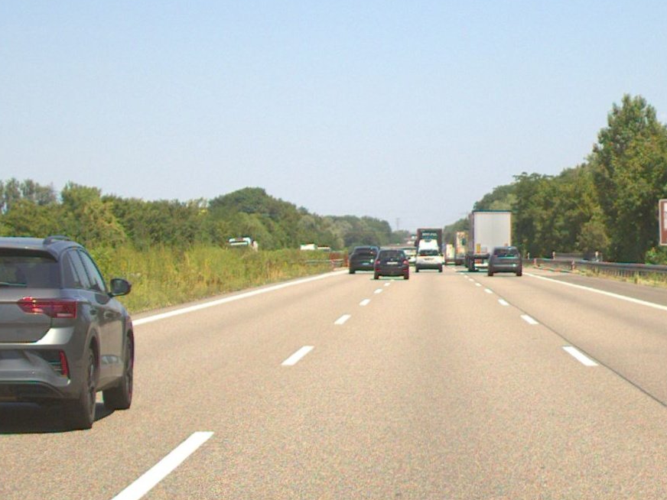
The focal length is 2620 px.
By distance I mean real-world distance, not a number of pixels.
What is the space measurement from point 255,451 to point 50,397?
4.96 feet

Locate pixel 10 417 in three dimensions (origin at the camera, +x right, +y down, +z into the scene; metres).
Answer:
(-2.35, 1.21, 19.19)

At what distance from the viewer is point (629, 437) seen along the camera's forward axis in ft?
66.0

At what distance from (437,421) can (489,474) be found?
4.83 m

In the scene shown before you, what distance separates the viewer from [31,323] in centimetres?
1870

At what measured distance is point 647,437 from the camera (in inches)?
791

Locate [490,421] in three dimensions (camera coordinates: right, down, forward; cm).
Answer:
(132, 142, 2185)

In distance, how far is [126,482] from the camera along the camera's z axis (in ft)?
54.4

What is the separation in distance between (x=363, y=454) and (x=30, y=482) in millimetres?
2914

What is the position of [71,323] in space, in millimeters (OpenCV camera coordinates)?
(-1884, 528, 18961)

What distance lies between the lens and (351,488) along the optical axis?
15998 mm

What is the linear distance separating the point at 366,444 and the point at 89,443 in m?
2.06

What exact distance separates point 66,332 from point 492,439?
3.36 m

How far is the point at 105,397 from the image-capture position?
21131 mm

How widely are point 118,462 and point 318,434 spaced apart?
2817 mm

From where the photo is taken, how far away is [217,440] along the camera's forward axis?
1959 centimetres

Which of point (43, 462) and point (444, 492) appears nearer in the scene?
point (444, 492)

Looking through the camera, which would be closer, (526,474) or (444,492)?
(444,492)

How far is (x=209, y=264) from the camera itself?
74849 millimetres

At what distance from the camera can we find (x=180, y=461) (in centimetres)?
1771
